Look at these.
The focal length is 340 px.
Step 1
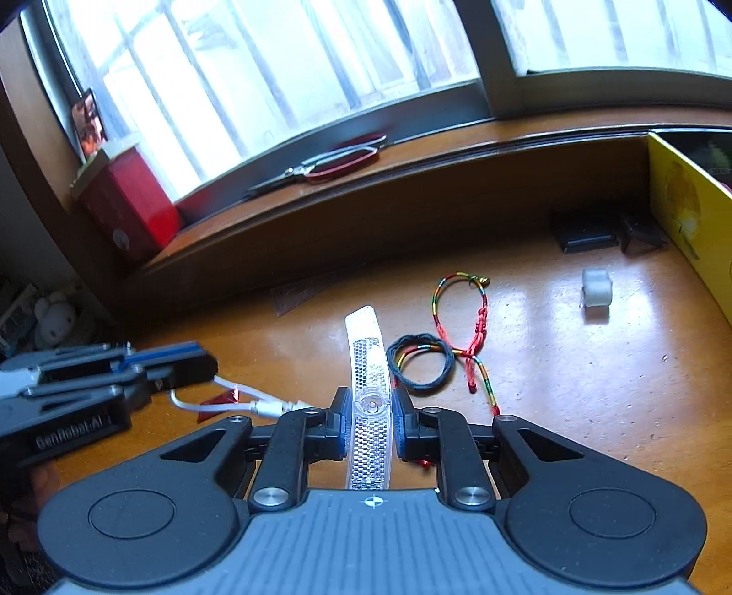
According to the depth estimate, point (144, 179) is 485 millimetres from the camera.
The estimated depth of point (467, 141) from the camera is 313 millimetres.
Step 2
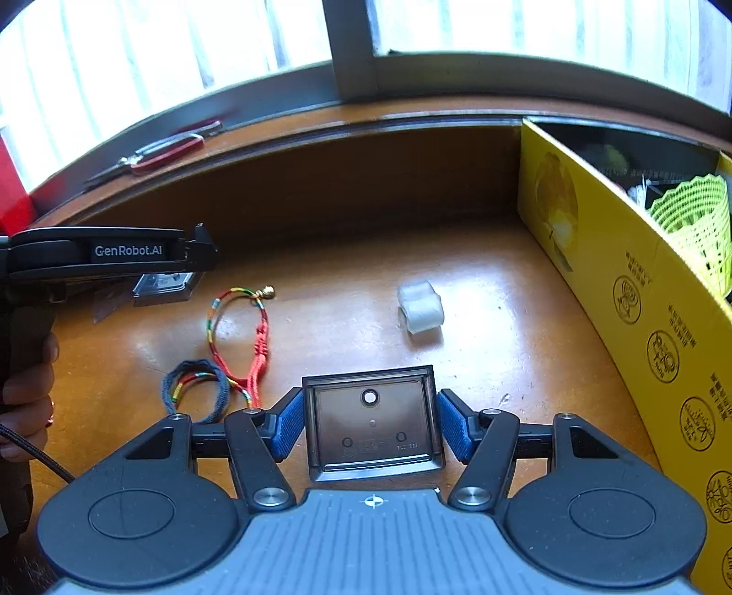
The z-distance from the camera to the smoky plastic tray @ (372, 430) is 126 millimetres.
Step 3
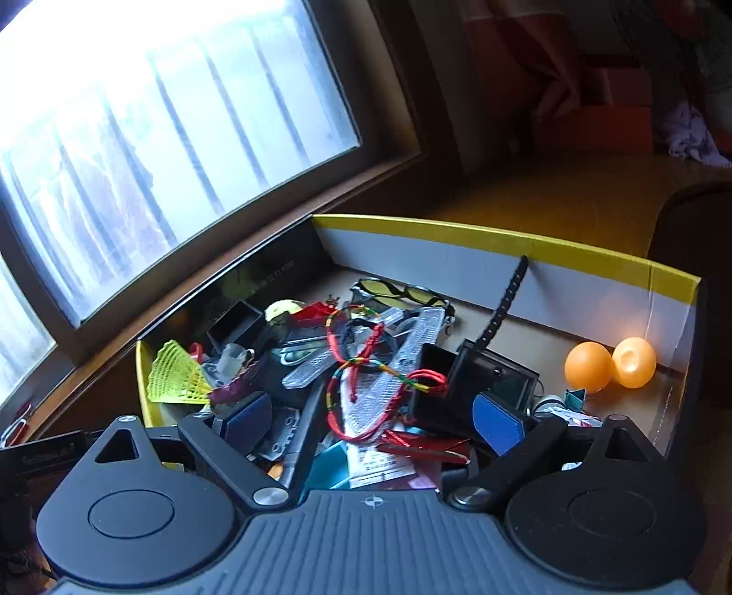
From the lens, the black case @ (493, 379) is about 218 millimetres away.
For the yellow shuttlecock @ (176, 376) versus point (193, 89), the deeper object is point (193, 89).
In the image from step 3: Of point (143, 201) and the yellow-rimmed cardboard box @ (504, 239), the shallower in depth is the yellow-rimmed cardboard box @ (504, 239).
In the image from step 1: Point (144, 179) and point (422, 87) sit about 508 millimetres from each other.
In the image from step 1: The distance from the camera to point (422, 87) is 451 millimetres.
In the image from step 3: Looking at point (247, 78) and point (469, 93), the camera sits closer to point (247, 78).
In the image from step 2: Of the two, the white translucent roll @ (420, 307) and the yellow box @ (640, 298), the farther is the white translucent roll.
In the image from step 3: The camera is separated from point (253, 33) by 444 millimetres.
